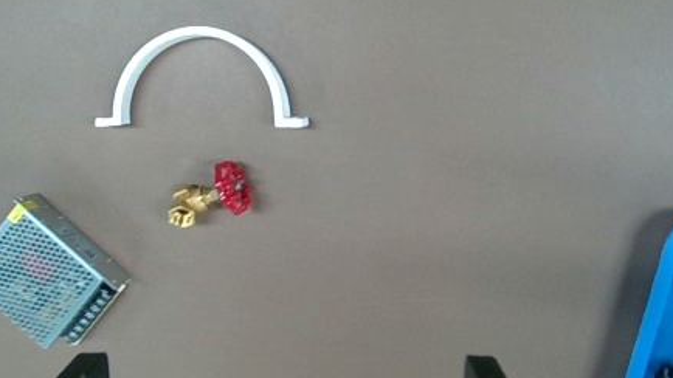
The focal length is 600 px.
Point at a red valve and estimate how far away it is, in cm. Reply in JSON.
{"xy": [234, 189], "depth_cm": 54.2}
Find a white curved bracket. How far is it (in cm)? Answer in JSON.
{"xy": [162, 42], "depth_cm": 55.1}
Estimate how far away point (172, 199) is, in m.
0.59
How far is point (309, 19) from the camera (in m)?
0.56
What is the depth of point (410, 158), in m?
0.56
